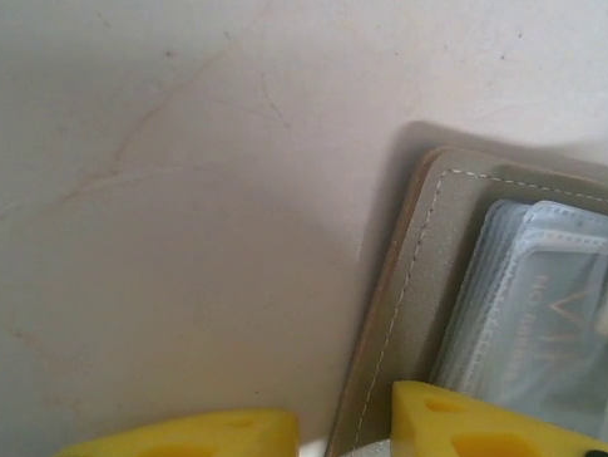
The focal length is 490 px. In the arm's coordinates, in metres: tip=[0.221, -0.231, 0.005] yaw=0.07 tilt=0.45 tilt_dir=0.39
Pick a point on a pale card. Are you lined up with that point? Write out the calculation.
Pale card: at (562, 340)
Going straight down, the gripper lands at: (332, 403)
Error right in the picture ≈ 0.049 m
Error up in the picture ≈ 0.005 m
Picture right, in the arm's axes = (cos(yaw), sin(yaw)) = (cos(0.07), sin(0.07)) = (0.998, 0.070)
Picture up, in the arm's axes = (-sin(yaw), cos(yaw)) = (-0.070, 0.998)
Move = error right × picture right + error up × picture up = 0.049 × (0.998, 0.070) + 0.005 × (-0.070, 0.998) = (0.049, 0.008) m
Goal = tip + move = (0.221, -0.231) + (0.049, 0.008) = (0.270, -0.223) m
Length of the move = √(0.049² + 0.008²) = 0.050 m
Lined up (within 0.02 m)? 0.050 ≥ 0.02, so no
